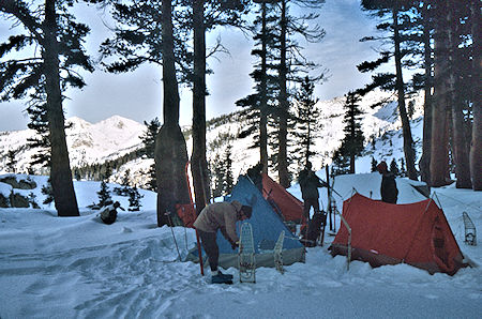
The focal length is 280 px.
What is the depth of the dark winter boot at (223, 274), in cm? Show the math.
Endpoints: (217, 272), (233, 278)
True size ≈ 28.9 cm
Size in the image = √((233 − 217)² + (278 − 272)²) = 17 px
Depth = focal length × true size ÷ size in the image = 280 × 28.9 ÷ 17 = 476.0 cm
